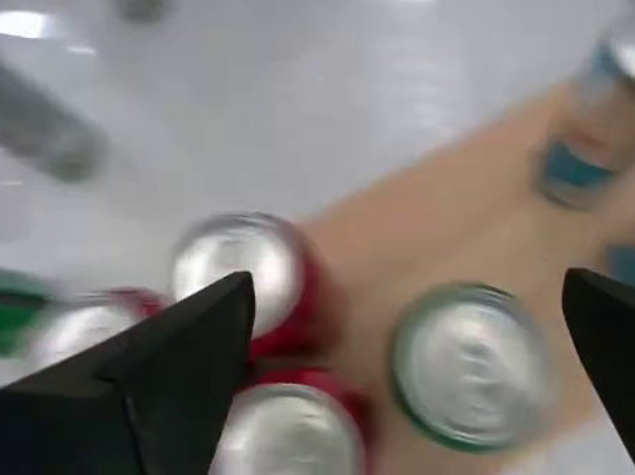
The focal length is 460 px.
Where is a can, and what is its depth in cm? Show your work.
Position in the image: (468, 365)
Edge pixels: (391, 368), (548, 368)
Apparent size = 548 - 391 = 157 px
Actual size ~ 5.9 cm
Distance = focal length * actual size / apparent size = 460 * 5.9 / 157 = 17.3 cm
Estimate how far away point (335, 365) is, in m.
0.291
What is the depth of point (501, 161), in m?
0.322
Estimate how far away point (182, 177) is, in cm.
39.4
